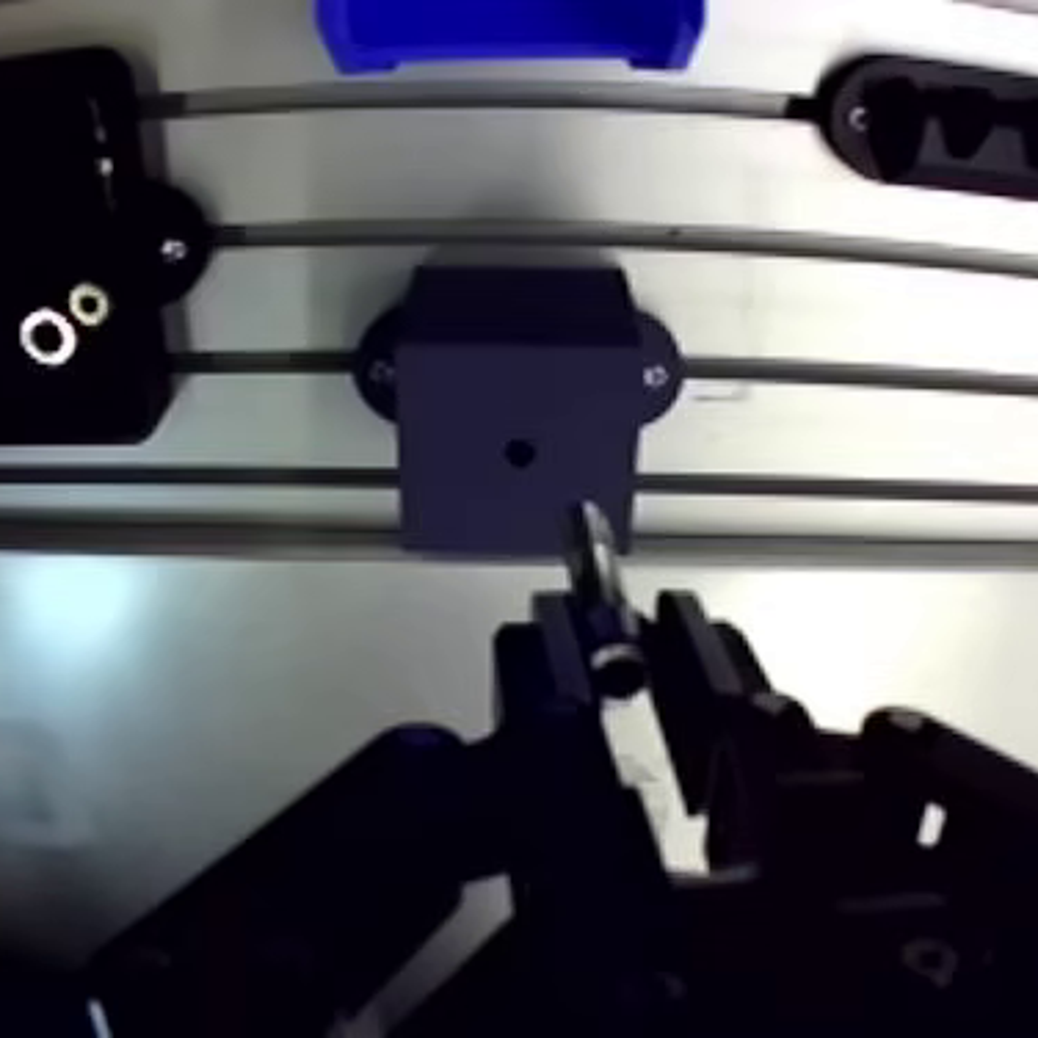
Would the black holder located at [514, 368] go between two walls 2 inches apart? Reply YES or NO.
NO
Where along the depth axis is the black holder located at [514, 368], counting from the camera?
12.2 inches
